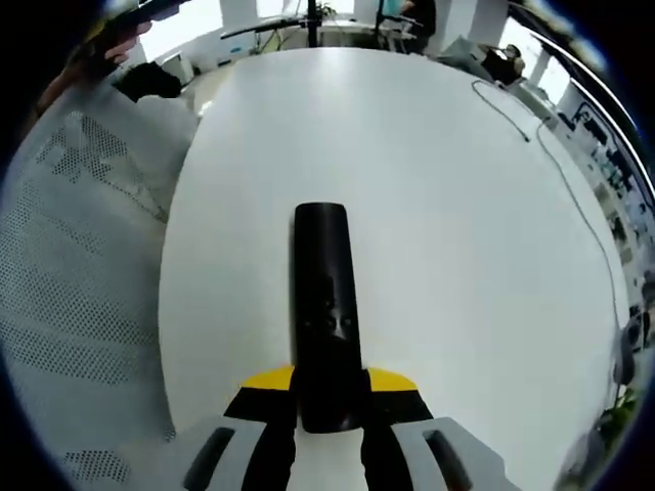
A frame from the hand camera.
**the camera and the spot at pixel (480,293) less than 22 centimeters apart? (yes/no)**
Yes

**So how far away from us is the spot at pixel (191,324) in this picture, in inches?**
5.2 inches

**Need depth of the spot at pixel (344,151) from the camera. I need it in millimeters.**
195 millimeters

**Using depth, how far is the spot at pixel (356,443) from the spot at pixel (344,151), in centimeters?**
24.7 centimeters

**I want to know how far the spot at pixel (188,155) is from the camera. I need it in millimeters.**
199 millimeters

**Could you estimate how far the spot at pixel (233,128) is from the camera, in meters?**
0.216 meters

